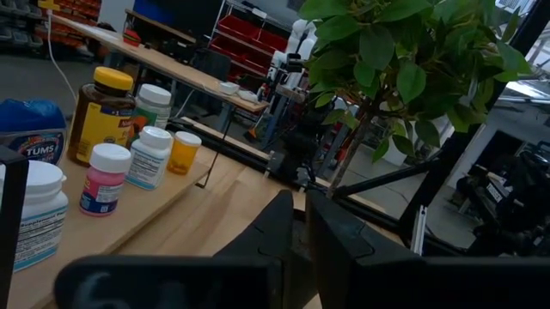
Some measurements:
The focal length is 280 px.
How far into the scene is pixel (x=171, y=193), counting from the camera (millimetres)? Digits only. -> 421
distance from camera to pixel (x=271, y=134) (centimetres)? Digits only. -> 251.1
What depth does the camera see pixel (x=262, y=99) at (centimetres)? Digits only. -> 263.9
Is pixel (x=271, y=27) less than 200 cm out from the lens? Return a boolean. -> false
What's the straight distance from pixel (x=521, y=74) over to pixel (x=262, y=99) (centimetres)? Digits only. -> 241.5
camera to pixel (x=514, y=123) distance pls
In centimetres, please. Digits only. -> 401.7
